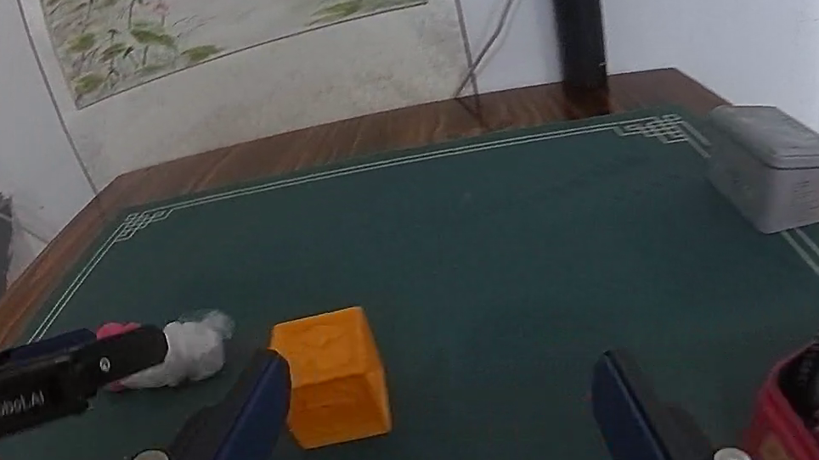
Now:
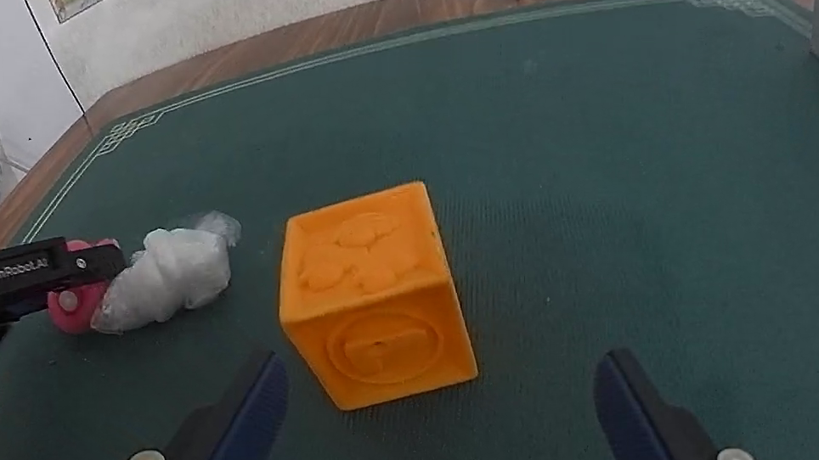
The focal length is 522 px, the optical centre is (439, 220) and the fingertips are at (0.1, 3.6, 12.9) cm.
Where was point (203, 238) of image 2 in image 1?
[207, 332]
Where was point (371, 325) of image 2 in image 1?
[321, 394]
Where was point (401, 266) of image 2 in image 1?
[341, 361]
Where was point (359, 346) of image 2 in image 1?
[315, 407]
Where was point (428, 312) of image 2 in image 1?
[358, 388]
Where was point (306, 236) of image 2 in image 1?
[285, 337]
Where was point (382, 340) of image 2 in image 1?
[328, 404]
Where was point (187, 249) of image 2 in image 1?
[194, 338]
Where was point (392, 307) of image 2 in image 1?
[334, 384]
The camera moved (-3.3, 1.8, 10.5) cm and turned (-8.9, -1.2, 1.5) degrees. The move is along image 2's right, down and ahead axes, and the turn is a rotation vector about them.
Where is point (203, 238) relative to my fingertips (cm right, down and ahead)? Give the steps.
Match in image 1: (207, 332)
Lens distortion: too large to triangulate
Depth ~ 25.3 cm
Right of the camera ~ -12.3 cm
Down from the camera ~ 0.9 cm
Offset = (right, down, depth) - fingertips = (-12.3, 0.9, 25.3) - (0.1, 3.6, 12.9) = (-12.4, -2.7, 12.4) cm
Between the fingers? no
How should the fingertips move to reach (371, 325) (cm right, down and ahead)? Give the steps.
Match in image 1: (321, 394)
Lens distortion: too large to triangulate
Depth ~ 15.9 cm
Right of the camera = (x - centre x) * depth / focal length = (371 - 439) * 15.9 / 522 = -2.1 cm
Down from the camera = (y - centre y) * depth / focal length = (325 - 220) * 15.9 / 522 = 3.2 cm
Offset = (right, down, depth) - fingertips = (-2.1, 3.2, 15.9) - (0.1, 3.6, 12.9) = (-2.2, -0.4, 3.0) cm
Between the fingers? no
